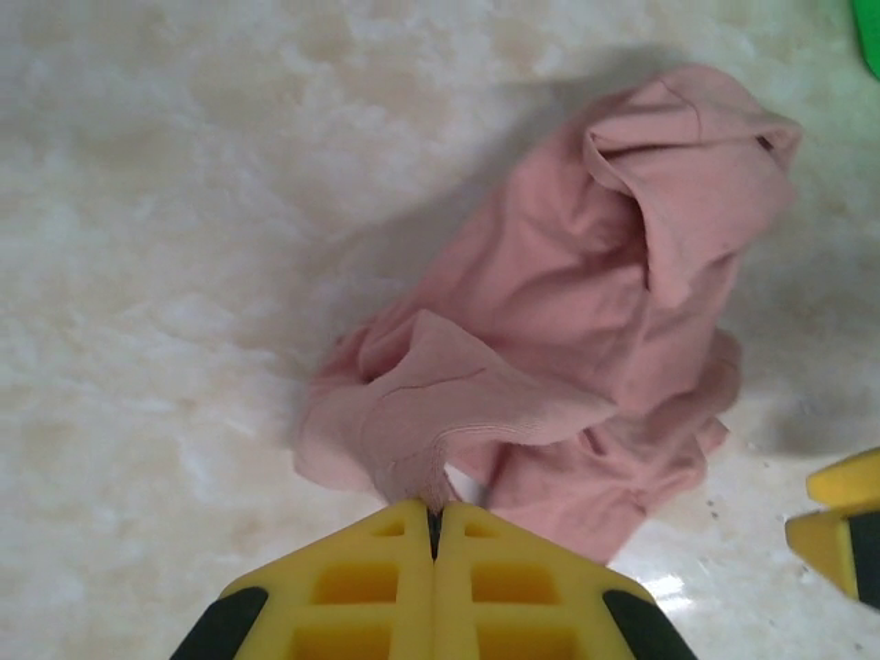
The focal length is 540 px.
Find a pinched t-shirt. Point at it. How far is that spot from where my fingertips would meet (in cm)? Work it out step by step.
Where the fingertips would meet: pixel (435, 532), depth ~ 9.4 cm
Pinched t-shirt: pixel (578, 316), depth ~ 31.1 cm
Forward = object depth - fingertip depth = 31.1 - 9.4 = 21.7 cm
Right of the fingertips ~ 8.4 cm
Down from the fingertips ~ -4.4 cm
Total distance = sqrt(forward**2 + right**2 + down**2) = sqrt(21.7**2 + 8.4**2 + (-4.4)**2) = 23.7 cm
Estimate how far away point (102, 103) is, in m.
0.33
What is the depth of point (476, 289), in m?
0.32
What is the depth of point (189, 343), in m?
0.33
